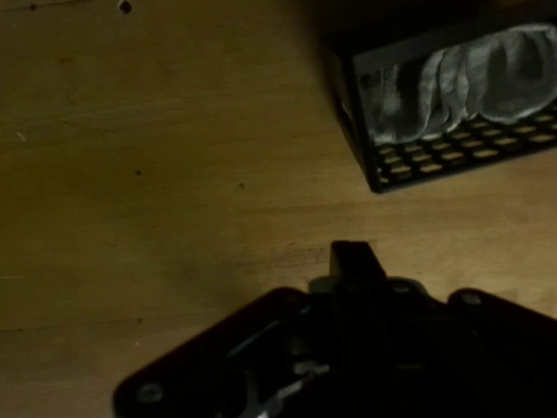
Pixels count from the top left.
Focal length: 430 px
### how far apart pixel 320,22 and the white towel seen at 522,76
About 162 millimetres

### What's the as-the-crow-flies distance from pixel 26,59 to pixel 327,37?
About 236 millimetres

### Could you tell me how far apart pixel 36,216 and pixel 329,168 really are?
About 280 millimetres

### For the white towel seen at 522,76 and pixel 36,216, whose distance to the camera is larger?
Pixel 36,216

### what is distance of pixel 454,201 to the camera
About 392 millimetres

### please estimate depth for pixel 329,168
About 379 millimetres

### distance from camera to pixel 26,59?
About 336 millimetres

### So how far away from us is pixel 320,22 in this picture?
About 323 millimetres

